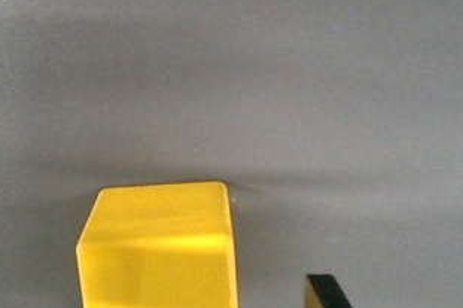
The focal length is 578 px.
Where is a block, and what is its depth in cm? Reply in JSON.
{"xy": [161, 302], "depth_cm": 18.3}
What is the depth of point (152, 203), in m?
0.210
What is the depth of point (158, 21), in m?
0.214
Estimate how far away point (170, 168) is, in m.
0.225
